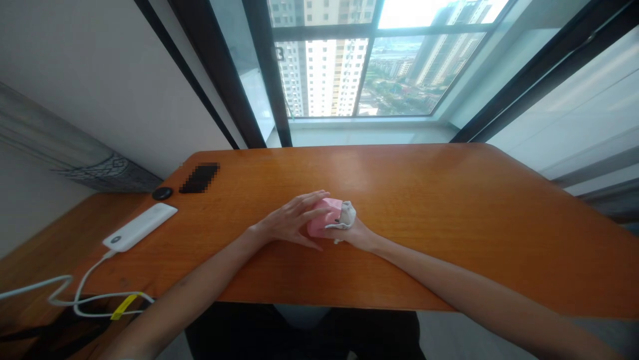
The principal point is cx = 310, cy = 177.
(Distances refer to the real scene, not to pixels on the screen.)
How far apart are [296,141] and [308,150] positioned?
5.450 ft

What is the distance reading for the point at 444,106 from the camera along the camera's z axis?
1796 millimetres

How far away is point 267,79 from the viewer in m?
0.538

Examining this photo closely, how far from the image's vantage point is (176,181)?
0.538 meters

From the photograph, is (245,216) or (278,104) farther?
(278,104)

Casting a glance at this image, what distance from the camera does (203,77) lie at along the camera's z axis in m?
0.464

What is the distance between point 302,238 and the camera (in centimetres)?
30.7

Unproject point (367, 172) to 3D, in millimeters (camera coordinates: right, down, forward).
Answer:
(187, -22, 502)

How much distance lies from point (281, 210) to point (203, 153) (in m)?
0.583

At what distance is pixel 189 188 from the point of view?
0.506 meters

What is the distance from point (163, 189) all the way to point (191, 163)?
16.4cm

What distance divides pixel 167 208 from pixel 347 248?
19.73 inches

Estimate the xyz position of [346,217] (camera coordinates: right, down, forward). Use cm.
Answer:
(6.8, 9.5, 28.1)

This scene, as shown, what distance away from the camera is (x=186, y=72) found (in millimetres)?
418

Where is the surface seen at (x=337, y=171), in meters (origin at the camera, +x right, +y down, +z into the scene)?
(0.094, -0.027, 0.513)

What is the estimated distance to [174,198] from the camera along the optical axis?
1.594 feet

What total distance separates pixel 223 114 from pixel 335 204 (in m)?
0.584

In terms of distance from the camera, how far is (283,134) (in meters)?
0.736

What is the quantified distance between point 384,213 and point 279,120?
606mm
